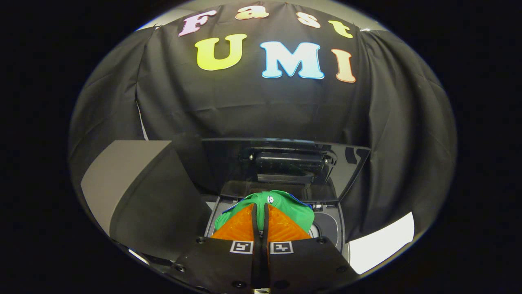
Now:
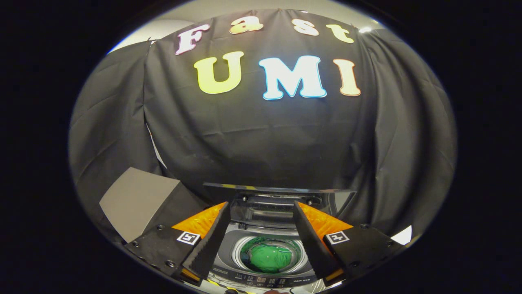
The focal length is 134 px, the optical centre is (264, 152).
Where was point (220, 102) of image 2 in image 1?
[217, 78]
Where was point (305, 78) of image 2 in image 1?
[304, 61]
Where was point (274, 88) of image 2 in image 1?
[273, 67]
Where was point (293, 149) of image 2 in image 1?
[288, 128]
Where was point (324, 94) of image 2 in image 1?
[321, 76]
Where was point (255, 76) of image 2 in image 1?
[256, 56]
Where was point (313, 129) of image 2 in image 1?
[309, 109]
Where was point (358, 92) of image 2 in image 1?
[353, 79]
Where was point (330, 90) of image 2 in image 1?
[328, 74]
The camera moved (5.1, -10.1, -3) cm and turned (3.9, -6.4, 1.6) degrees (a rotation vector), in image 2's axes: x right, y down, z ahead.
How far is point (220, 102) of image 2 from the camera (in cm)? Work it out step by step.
Match in image 1: (217, 78)
Lens distortion: too large to triangulate
Depth by eye ~ 72.5 cm
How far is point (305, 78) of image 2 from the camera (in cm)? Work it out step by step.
Match in image 1: (304, 61)
Lens distortion: too large to triangulate
Depth by eye ~ 61.2 cm
